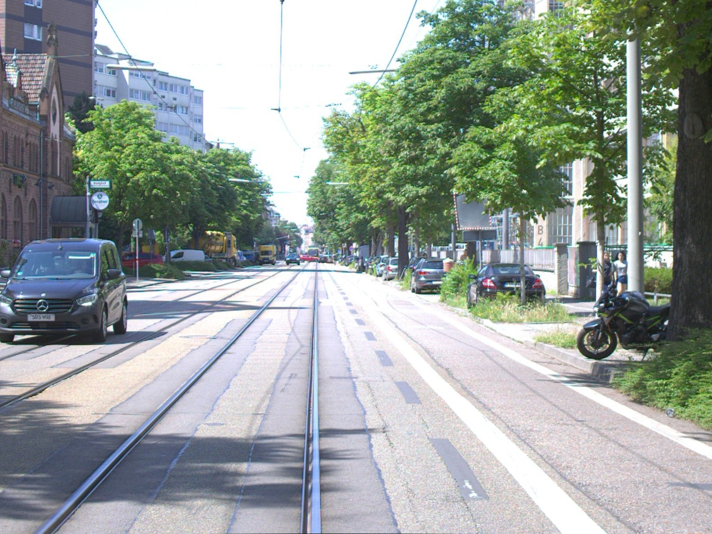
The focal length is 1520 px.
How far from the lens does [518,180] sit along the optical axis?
3669 cm

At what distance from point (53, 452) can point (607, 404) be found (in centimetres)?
740

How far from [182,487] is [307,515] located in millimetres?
1401

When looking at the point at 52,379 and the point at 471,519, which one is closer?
the point at 471,519

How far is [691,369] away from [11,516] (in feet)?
32.4

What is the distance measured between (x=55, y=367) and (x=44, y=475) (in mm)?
10086

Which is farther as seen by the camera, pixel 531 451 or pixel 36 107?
pixel 36 107

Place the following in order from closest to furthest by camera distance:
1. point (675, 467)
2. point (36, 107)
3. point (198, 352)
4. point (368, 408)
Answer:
point (675, 467) → point (368, 408) → point (198, 352) → point (36, 107)

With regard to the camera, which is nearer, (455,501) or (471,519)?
(471,519)

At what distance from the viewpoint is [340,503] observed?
9481 millimetres

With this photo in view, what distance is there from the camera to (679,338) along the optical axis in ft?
66.2

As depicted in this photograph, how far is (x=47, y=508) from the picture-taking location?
30.3 feet

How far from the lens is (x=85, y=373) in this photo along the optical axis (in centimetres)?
1954

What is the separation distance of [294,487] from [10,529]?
227 centimetres

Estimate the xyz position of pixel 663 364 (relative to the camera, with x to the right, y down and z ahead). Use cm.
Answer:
(416, 131, 2069)

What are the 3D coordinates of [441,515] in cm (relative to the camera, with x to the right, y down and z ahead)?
(51, 147, 913)

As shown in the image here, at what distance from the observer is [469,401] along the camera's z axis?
54.0ft

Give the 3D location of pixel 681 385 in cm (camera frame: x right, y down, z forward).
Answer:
(350, 126, 1643)

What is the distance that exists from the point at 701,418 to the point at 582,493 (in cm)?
573

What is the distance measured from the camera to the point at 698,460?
12.3 meters

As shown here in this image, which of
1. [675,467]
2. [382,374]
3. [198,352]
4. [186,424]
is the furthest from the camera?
[198,352]

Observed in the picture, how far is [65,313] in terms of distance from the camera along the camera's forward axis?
1011 inches

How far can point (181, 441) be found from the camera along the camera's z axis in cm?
1255
